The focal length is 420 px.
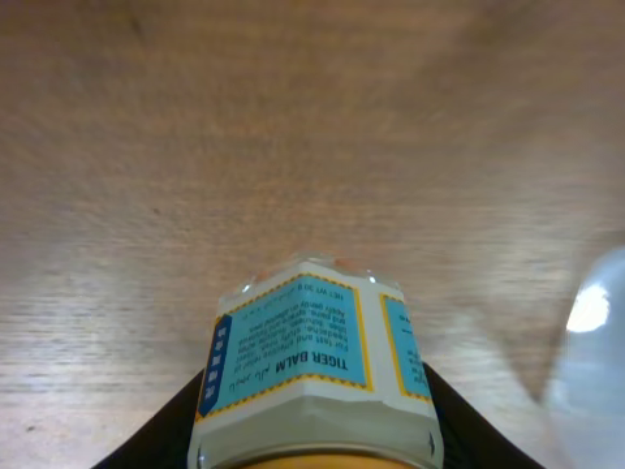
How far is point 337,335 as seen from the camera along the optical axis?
70 millimetres

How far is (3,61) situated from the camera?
156 millimetres

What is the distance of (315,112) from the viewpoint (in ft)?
0.54

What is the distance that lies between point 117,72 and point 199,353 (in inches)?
5.26

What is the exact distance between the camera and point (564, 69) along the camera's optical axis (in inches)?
6.22

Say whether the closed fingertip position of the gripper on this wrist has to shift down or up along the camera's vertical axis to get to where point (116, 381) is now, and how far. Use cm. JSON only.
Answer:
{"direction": "down", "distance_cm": 4.2}

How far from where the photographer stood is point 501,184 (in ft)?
0.58

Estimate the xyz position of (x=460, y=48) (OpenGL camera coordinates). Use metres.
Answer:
(0.055, 0.069, -0.155)

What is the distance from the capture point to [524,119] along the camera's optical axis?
0.545ft

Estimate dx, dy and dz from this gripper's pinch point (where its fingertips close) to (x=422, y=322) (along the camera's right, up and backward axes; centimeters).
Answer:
(5.3, -0.9, -11.2)

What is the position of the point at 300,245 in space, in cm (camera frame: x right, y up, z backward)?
(-0.5, -0.5, -18.9)

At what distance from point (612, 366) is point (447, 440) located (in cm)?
21.3

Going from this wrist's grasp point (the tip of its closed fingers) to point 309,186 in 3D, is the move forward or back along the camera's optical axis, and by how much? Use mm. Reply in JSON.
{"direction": "forward", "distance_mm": 82}

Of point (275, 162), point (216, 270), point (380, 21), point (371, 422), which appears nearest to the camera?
point (371, 422)

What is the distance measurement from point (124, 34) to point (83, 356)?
0.506 ft

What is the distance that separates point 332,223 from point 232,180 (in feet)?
0.15

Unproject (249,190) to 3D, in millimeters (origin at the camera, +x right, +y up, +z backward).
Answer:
(-26, 18, -178)

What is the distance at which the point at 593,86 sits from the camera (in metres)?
0.16

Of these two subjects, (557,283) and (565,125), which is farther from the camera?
(557,283)

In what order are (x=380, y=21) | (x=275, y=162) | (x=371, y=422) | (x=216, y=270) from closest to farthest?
(x=371, y=422), (x=380, y=21), (x=275, y=162), (x=216, y=270)

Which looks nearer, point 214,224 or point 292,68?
point 292,68

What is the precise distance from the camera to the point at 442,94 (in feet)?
0.53

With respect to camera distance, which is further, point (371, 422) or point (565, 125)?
point (565, 125)

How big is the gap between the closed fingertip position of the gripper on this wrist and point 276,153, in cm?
10.3

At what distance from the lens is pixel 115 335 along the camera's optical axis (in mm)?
209

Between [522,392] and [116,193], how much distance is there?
22.9cm

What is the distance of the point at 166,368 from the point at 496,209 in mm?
178
